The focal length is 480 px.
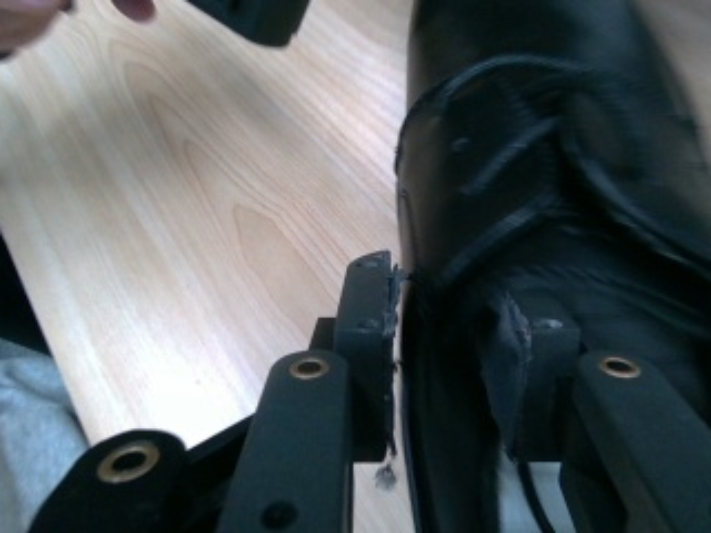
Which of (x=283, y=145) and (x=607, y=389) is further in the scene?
(x=283, y=145)

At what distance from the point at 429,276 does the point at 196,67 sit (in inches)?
9.94

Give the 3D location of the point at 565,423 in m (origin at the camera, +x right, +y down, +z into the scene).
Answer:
(0.034, 0.025, 0.074)

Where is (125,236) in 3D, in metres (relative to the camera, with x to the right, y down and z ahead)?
(-0.124, -0.016, 0.272)

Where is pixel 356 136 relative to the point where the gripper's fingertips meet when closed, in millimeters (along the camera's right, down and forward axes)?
(-18, -68, 120)

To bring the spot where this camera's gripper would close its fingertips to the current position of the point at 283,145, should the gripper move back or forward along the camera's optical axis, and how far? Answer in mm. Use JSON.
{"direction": "forward", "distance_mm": 136}

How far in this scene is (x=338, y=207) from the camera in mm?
224

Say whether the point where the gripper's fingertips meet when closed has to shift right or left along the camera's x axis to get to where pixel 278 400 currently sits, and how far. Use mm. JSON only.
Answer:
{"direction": "left", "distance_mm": 29}

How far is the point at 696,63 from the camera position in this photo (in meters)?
0.178

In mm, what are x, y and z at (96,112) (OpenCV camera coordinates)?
(-160, -96, 314)

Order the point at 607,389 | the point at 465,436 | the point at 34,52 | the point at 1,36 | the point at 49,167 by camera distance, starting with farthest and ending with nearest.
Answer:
the point at 34,52 → the point at 49,167 → the point at 1,36 → the point at 465,436 → the point at 607,389

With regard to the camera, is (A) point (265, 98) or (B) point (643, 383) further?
(A) point (265, 98)

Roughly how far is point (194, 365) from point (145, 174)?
118 millimetres

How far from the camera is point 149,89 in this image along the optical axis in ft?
0.984

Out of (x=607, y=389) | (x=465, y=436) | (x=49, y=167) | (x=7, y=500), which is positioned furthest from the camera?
(x=49, y=167)

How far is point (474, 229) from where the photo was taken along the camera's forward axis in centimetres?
9.2

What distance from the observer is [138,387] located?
240 millimetres

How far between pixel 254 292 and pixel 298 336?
0.108 feet

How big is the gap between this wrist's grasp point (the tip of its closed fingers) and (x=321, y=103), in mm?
165

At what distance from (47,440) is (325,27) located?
0.836 feet

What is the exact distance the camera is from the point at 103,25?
0.339 metres

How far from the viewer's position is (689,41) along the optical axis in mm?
182

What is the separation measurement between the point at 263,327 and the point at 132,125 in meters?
0.162

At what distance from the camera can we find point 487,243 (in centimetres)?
8.9

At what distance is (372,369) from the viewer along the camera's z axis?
0.255ft

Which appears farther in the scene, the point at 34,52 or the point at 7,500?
the point at 34,52

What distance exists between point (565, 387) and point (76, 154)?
1.059ft
